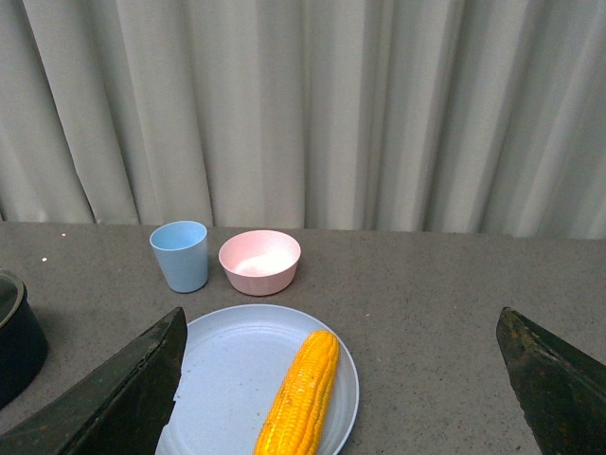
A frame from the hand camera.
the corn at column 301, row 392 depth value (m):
0.348
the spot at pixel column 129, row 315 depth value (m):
0.511
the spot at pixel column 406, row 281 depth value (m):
0.573
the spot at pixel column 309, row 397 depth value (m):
0.345
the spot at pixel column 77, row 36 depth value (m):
0.546
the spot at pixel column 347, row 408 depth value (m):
0.365
